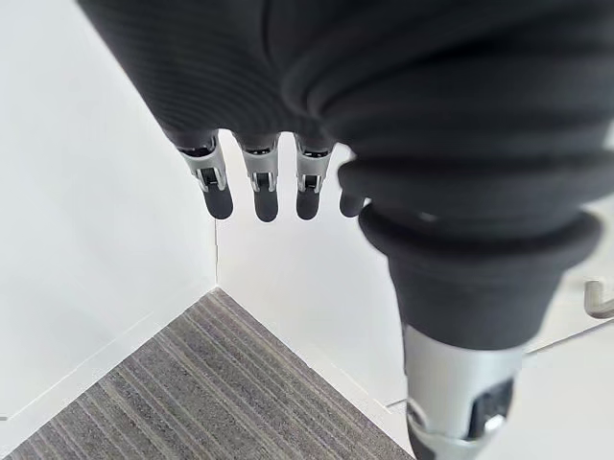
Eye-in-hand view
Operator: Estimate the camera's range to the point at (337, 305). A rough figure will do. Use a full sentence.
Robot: The point at (337, 305) sits 0.43 meters from the camera.
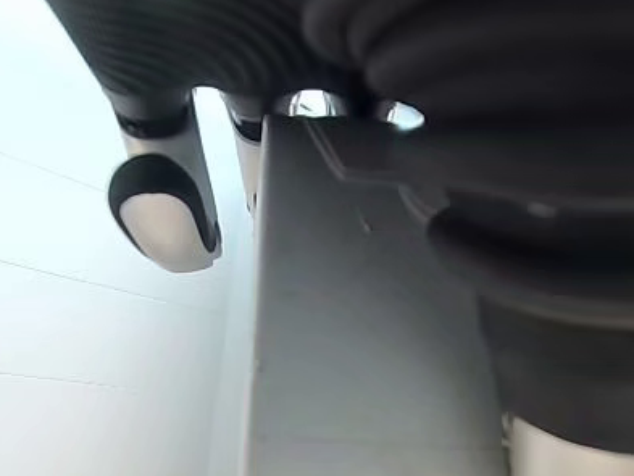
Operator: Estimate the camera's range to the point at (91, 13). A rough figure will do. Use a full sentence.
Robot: The point at (91, 13) sits 0.08 meters from the camera.
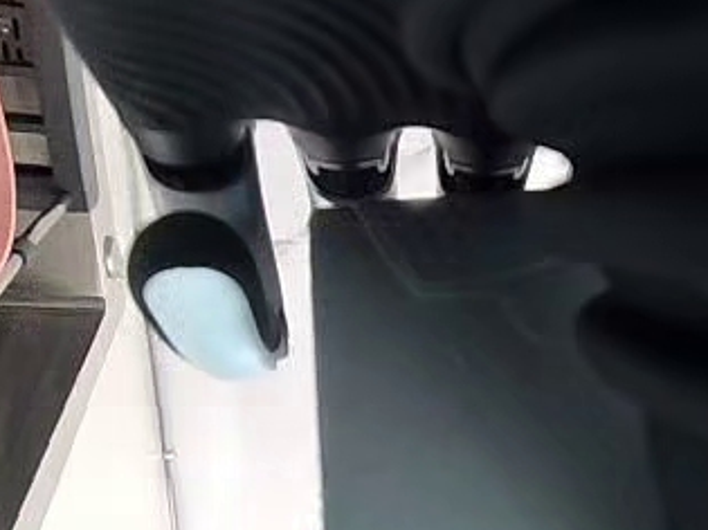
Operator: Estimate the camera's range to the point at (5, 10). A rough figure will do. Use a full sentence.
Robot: The point at (5, 10) sits 0.45 meters from the camera.
